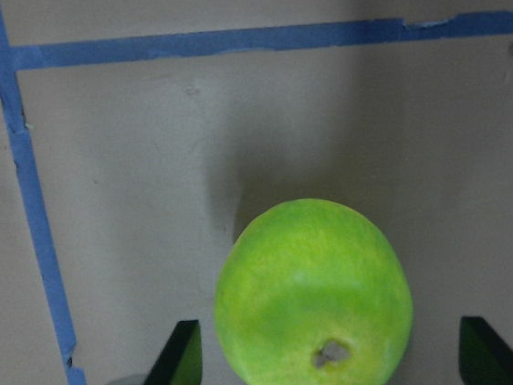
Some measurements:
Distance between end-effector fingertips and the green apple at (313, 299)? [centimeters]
About 2.3cm from the green apple at (313, 299).
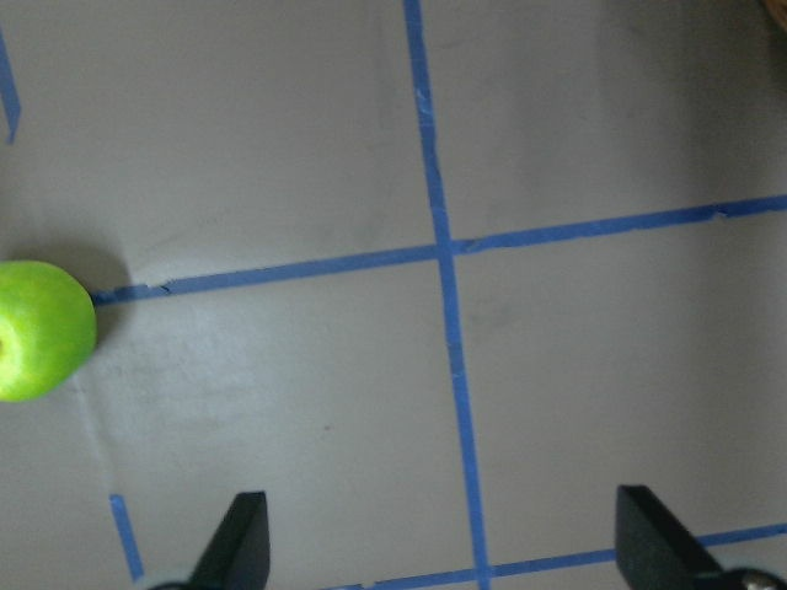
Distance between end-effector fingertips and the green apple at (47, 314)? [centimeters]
About 26.4cm from the green apple at (47, 314).
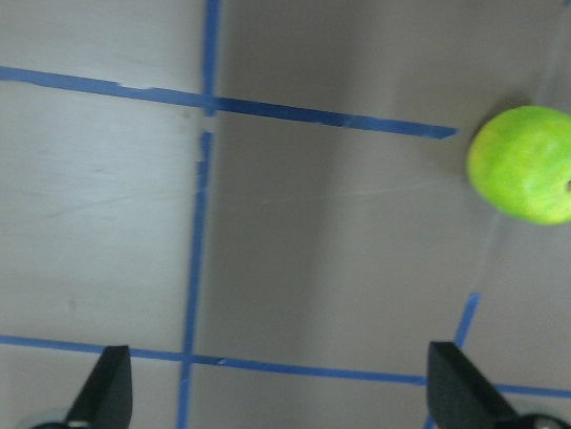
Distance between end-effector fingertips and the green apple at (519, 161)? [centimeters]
About 24.5cm from the green apple at (519, 161).
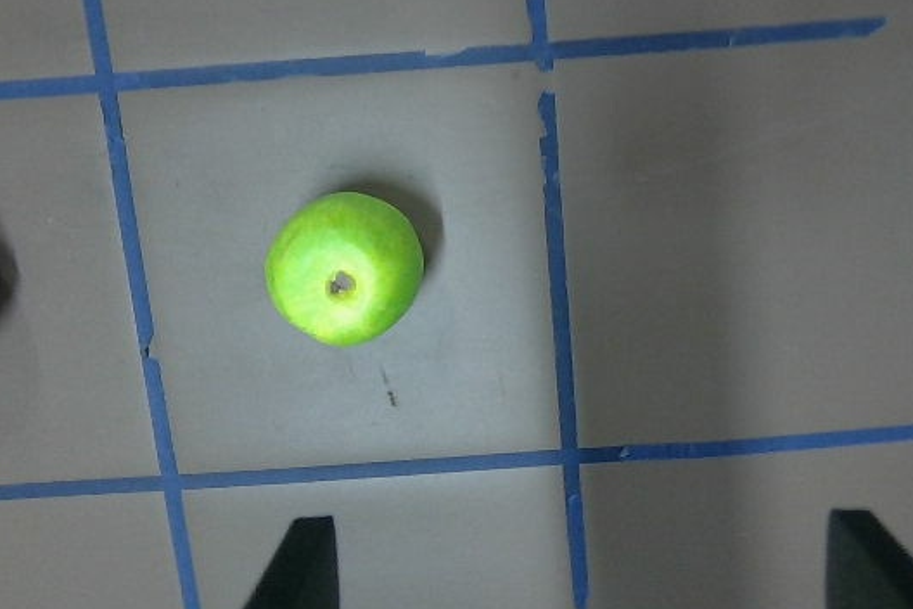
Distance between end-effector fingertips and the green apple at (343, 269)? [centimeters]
About 25.2cm from the green apple at (343, 269).
